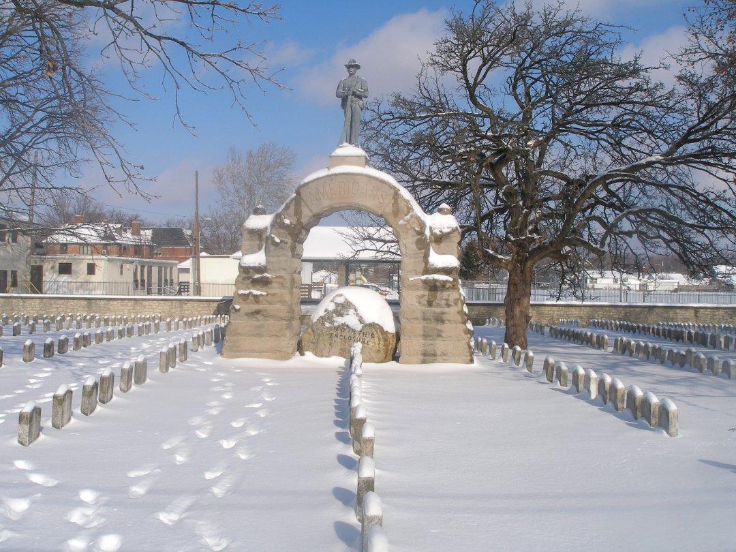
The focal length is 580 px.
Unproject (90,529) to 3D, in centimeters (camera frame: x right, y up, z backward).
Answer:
(-197, -179, -411)

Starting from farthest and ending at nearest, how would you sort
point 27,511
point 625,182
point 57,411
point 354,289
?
point 625,182
point 354,289
point 57,411
point 27,511

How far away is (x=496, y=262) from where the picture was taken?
1536 centimetres

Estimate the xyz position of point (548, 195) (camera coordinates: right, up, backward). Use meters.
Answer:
(5.18, 2.32, -16.69)

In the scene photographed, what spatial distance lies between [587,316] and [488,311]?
451 cm

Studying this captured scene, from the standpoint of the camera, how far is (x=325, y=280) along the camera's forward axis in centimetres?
5684

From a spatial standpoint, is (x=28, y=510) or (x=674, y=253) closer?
(x=28, y=510)

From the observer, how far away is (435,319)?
1189 cm

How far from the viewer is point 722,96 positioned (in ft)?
41.9

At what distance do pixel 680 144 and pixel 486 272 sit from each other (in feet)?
31.1

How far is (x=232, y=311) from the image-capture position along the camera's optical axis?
1236 centimetres

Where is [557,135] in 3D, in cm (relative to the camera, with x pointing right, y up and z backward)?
(513, 380, -1568)

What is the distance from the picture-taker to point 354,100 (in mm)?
12953

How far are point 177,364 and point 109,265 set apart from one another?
3193 centimetres

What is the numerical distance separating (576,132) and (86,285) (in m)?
33.9

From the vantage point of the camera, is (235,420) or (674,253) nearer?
(235,420)

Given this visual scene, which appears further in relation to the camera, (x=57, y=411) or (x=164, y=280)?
(x=164, y=280)

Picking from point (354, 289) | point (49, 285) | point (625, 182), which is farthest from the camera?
point (49, 285)

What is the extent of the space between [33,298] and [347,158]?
21348 mm

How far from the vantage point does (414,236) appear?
1201cm

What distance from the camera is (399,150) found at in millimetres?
16078

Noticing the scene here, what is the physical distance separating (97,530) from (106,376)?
3914 millimetres

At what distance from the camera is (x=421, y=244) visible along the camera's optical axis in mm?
11992
